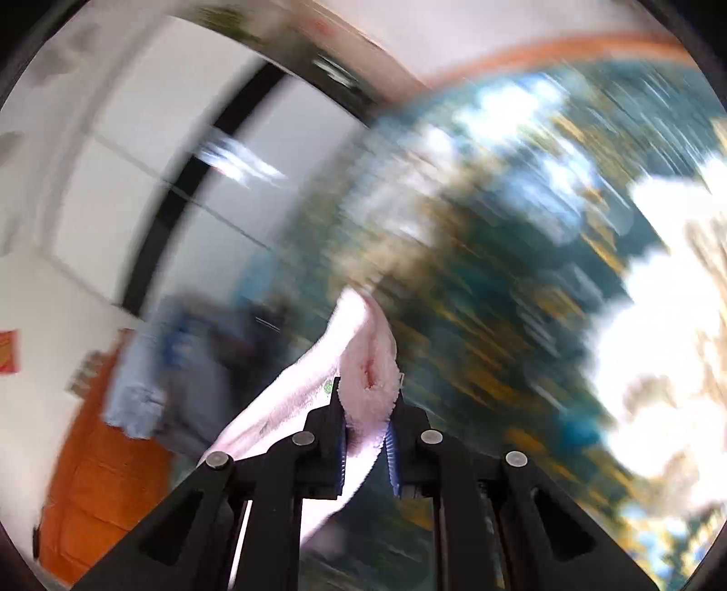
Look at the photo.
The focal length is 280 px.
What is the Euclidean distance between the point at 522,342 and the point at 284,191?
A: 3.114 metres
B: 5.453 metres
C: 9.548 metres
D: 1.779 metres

D: 1.779 metres

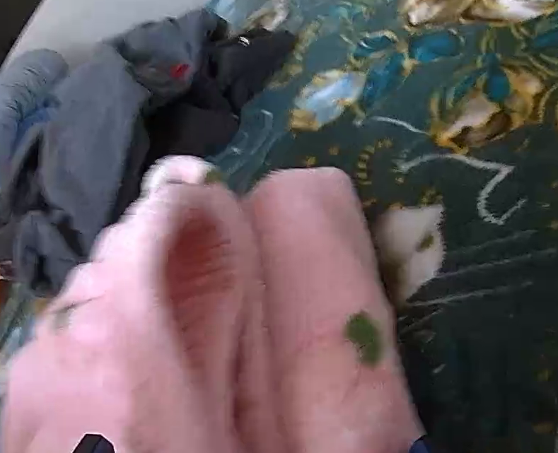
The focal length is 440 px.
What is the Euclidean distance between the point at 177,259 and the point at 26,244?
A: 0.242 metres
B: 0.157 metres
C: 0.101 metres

A: 0.242 metres

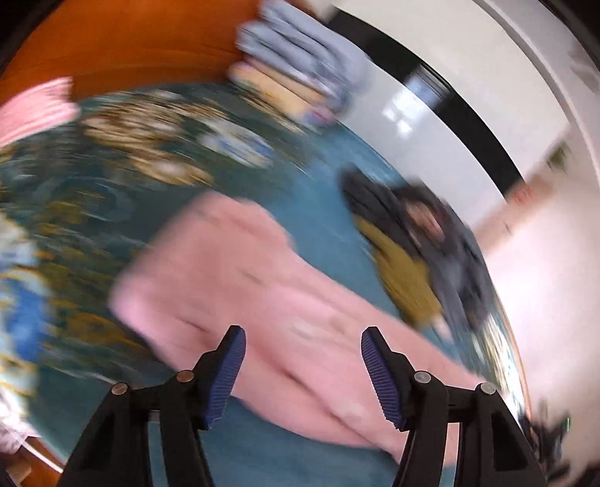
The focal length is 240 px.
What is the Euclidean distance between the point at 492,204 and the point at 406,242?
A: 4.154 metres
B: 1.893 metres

B: 1.893 metres

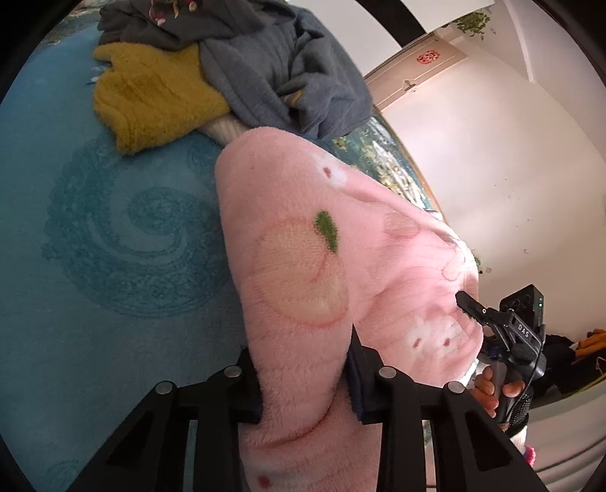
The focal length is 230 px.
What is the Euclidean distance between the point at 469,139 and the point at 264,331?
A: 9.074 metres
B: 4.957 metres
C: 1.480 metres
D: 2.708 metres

D: 2.708 metres

